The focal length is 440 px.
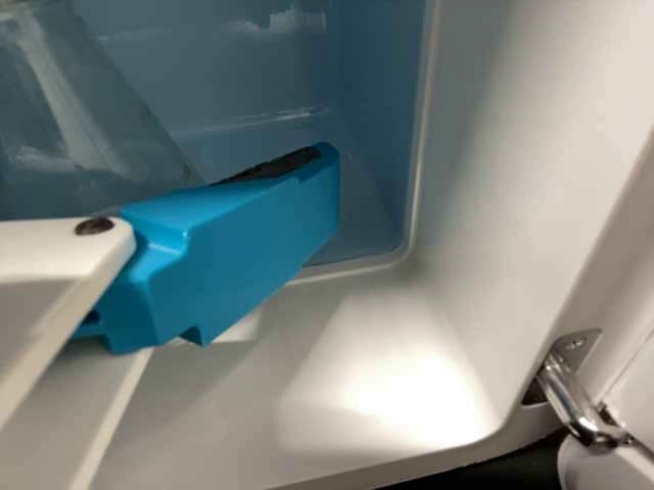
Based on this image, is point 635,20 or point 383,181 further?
point 383,181

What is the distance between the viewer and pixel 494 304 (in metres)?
0.123

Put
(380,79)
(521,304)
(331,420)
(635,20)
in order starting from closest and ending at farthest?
(635,20) < (521,304) < (331,420) < (380,79)

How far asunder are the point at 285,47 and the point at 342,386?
189 mm

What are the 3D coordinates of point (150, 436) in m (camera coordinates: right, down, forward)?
(-0.054, 0.060, 0.141)

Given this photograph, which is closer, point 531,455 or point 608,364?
point 608,364

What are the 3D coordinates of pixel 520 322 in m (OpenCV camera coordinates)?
(0.049, 0.019, 0.110)

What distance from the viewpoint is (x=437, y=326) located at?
0.523 feet

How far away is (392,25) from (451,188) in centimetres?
6.6

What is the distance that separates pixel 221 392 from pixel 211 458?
21mm

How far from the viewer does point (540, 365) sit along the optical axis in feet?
0.368

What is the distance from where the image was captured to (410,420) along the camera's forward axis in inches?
5.53

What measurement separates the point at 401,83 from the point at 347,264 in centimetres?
7.4

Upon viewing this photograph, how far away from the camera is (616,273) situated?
0.088 metres

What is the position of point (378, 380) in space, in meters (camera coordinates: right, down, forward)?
(0.019, 0.045, 0.151)

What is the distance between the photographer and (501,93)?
0.337ft

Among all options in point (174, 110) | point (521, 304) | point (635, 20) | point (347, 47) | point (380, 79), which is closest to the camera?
point (635, 20)

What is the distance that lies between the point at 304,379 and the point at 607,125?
115 millimetres

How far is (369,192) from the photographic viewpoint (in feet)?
0.711

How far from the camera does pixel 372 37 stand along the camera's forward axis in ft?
0.604

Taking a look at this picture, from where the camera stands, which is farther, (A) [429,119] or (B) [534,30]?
(A) [429,119]

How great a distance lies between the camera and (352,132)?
0.803 feet

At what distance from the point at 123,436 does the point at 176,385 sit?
2.1 centimetres
